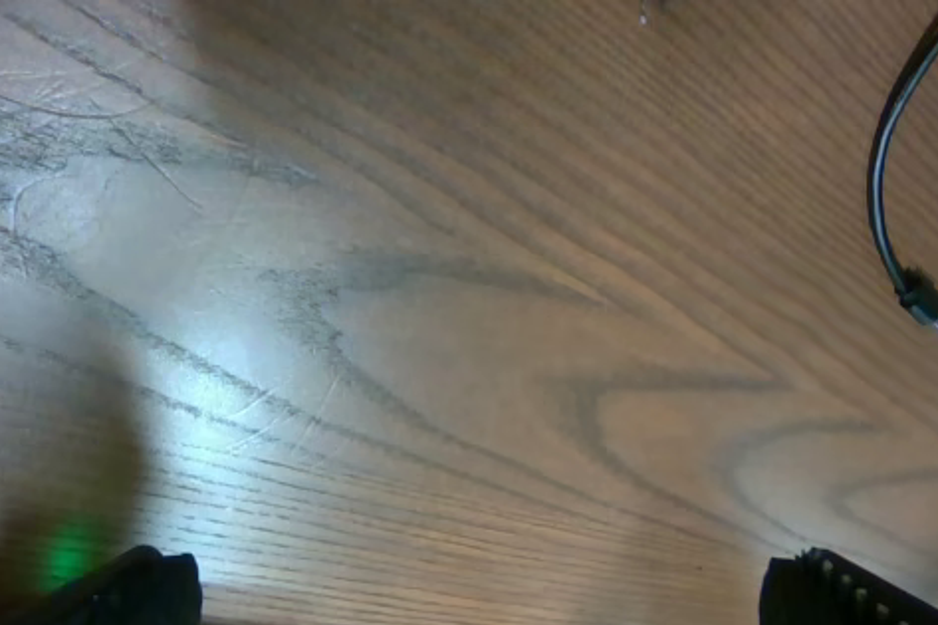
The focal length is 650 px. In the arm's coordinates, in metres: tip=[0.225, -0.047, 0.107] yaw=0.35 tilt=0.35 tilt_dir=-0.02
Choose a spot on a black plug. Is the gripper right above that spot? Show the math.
Black plug: pixel (919, 298)
Spot straight below the gripper: (353, 261)
Gap right in the picture ~ 0.233 m
Gap up in the picture ~ -0.046 m
Picture right, in the arm's axes = (cos(yaw), sin(yaw)) = (cos(0.35), sin(0.35)) = (0.939, 0.343)
Picture up, in the arm's axes = (-sin(yaw), cos(yaw)) = (-0.343, 0.939)
Move = gap right * picture right + gap up * picture up = 0.233 * (0.939, 0.343) + (-0.046) * (-0.343, 0.939) = (0.235, 0.037) m
Goal = tip + move = (0.225, -0.047) + (0.235, 0.037) = (0.460, -0.010) m
Length of the move = sqrt(0.235**2 + 0.037**2) = 0.238 m
Lined up (within 0.02 m)? 0.238 >= 0.02, so no
